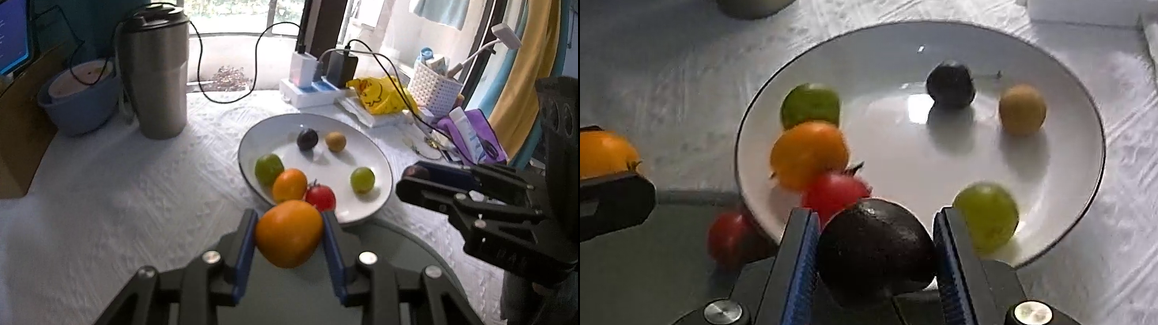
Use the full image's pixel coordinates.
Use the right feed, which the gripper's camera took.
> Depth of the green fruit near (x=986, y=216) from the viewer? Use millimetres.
187 mm
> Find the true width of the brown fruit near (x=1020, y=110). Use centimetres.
2.5 cm
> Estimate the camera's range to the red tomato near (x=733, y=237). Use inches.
7.6 in
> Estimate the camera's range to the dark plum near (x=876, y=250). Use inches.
4.2 in
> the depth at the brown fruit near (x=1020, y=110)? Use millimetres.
236 mm
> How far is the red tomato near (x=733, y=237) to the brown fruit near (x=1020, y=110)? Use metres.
0.149 m
